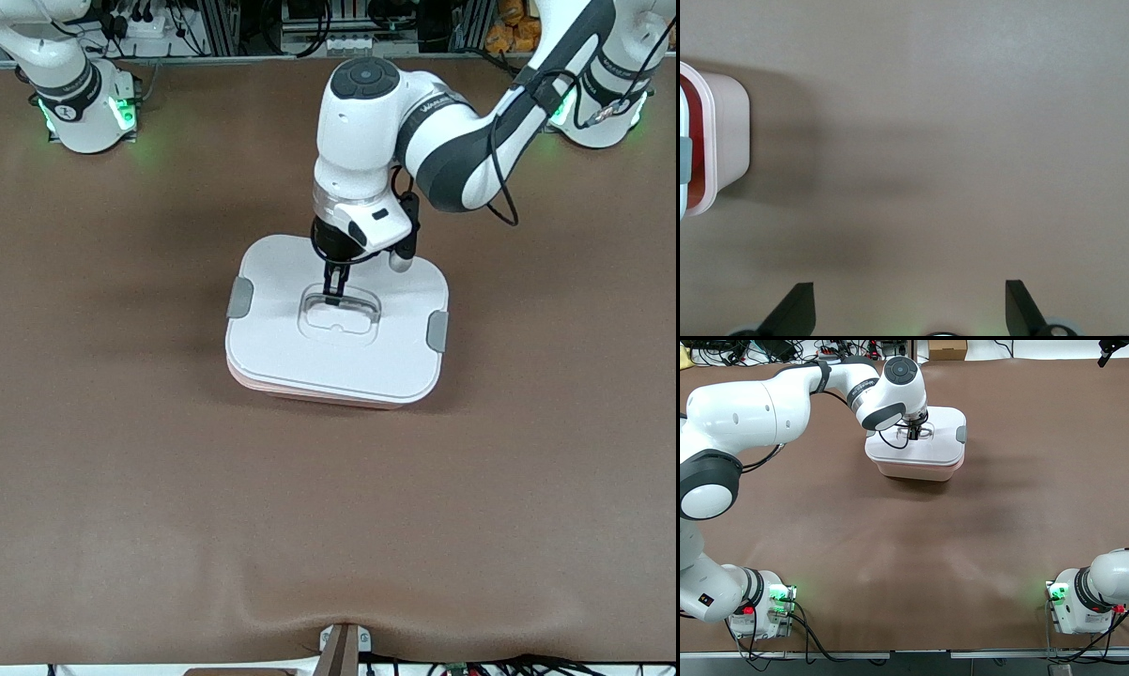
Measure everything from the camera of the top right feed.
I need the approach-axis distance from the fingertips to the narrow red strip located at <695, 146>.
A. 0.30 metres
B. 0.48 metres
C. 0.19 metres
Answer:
A.
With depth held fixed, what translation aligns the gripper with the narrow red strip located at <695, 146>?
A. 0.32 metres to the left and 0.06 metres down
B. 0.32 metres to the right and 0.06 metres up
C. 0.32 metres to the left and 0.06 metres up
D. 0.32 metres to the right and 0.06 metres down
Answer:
C.
